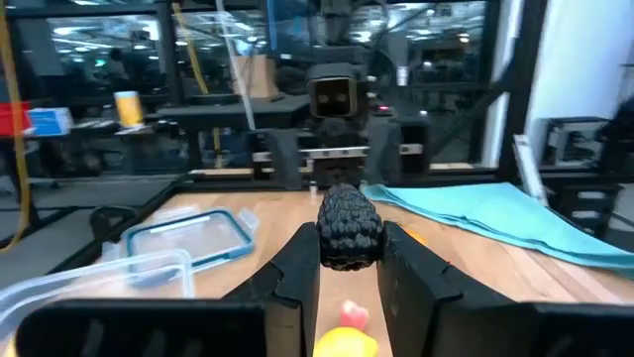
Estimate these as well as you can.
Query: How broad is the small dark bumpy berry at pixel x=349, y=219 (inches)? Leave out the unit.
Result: 0.8
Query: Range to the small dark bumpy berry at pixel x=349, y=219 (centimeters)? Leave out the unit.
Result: 9.6
